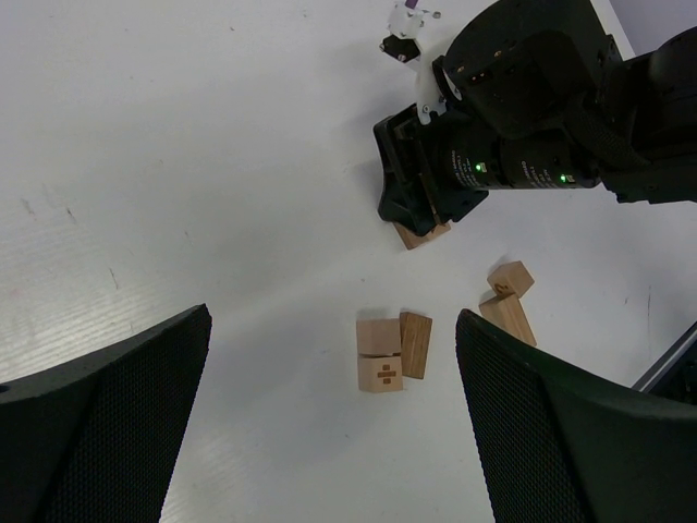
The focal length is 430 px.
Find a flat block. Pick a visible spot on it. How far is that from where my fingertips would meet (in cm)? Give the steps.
Where the fingertips would meet: pixel (329, 315), depth ≈ 14.9 cm
Flat block: pixel (415, 344), depth ≈ 40.6 cm
Forward = object depth - fingertip depth = 40.6 - 14.9 = 25.7 cm
Right of the fingertips ≈ 7.1 cm
Down from the fingertips ≈ 5.9 cm
Straight-line distance = √(forward² + right² + down²) = √(25.7² + 7.1² + 5.9²) = 27.3 cm
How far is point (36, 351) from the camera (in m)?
0.302
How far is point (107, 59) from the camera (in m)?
0.355
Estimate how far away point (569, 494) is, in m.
0.073
